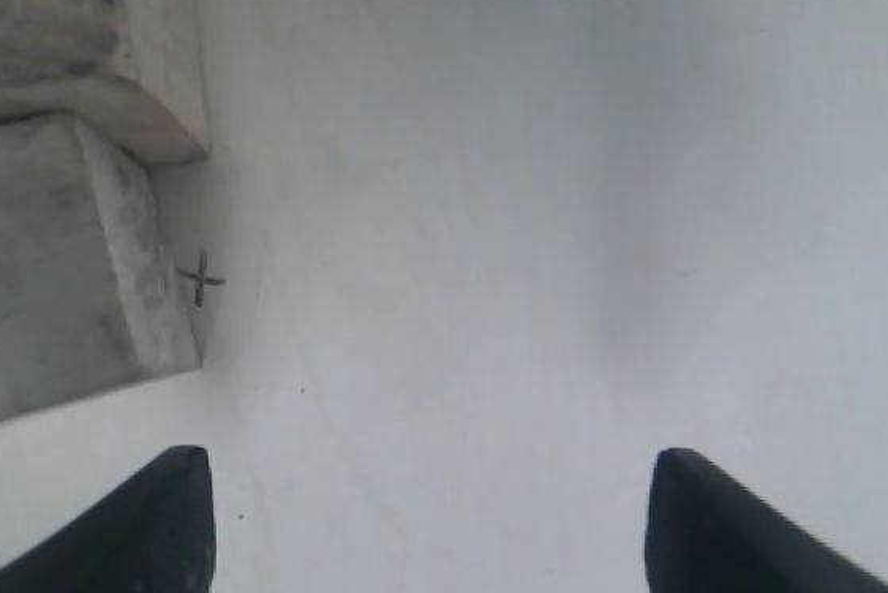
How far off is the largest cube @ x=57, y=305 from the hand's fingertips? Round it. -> 6 cm.
